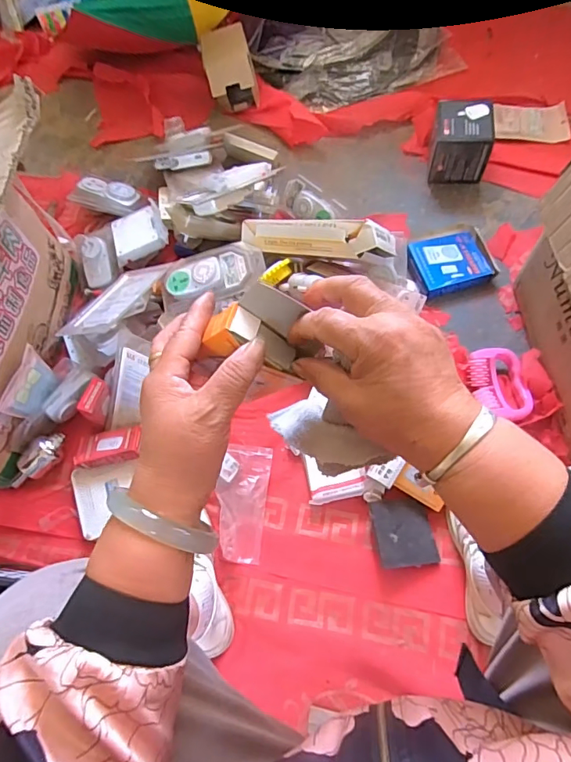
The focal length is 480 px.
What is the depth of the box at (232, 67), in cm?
110.8
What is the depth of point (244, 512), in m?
0.751
